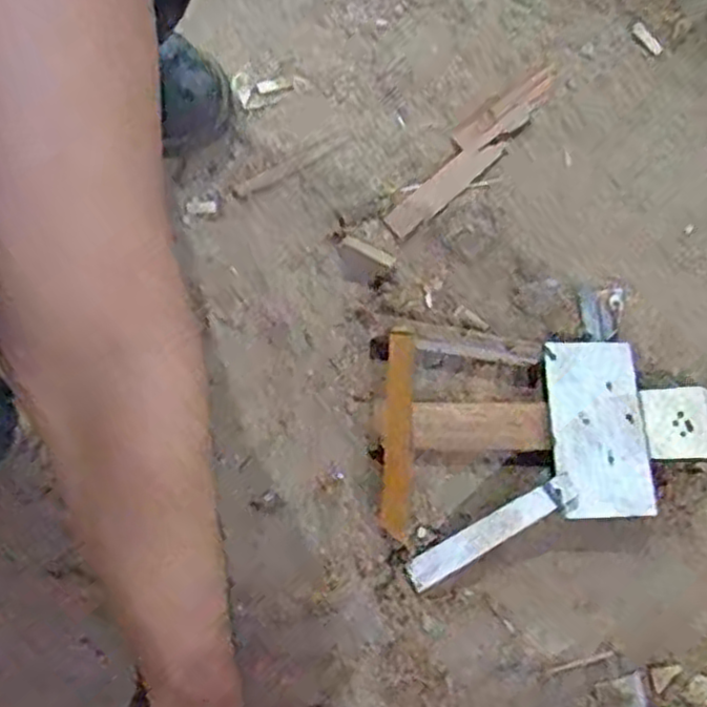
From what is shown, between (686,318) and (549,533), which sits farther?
(686,318)

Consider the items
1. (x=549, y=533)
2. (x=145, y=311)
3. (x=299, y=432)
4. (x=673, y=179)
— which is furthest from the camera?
(x=673, y=179)

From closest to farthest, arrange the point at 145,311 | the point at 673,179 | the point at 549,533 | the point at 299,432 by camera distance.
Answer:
1. the point at 145,311
2. the point at 549,533
3. the point at 299,432
4. the point at 673,179

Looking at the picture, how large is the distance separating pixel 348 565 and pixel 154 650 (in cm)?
15.5

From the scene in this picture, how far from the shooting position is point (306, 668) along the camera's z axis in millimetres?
474

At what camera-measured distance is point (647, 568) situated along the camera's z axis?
1.611ft

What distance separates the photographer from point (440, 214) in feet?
1.953

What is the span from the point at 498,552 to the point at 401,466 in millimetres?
88

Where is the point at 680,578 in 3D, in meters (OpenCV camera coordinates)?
(0.220, 0.151, 0.486)

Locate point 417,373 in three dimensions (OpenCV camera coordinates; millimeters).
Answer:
(47, 16, 549)

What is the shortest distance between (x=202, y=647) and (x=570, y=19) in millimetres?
554

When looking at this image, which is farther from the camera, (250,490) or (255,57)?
(255,57)

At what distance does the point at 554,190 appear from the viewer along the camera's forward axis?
0.599m

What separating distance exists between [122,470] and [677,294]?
426mm

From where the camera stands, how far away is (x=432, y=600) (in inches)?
19.07

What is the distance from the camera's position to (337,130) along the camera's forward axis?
2.034ft

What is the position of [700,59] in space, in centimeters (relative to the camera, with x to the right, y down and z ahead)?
(29.3, -24.5, 66.0)

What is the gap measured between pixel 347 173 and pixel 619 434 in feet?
0.931

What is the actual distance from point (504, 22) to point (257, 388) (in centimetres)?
35.4

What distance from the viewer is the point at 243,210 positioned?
0.606m

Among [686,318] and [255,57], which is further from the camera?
[255,57]

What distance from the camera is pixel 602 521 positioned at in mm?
487

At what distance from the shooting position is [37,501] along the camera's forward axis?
1.713 ft
